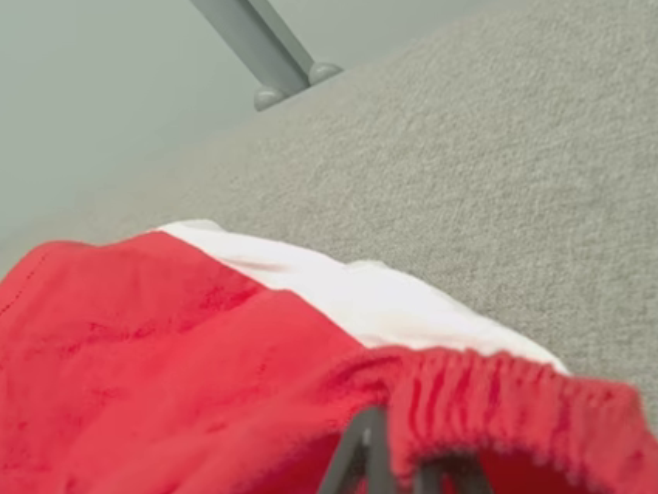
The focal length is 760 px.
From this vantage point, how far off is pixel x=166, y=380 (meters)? 0.219 m
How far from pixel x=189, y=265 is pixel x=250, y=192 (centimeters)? 8.6 cm
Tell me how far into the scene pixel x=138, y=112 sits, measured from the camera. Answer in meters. 0.872 m
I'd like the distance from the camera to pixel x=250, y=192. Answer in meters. 0.321 m
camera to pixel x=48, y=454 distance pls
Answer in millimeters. 240 mm
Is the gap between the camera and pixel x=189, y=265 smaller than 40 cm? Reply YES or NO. YES
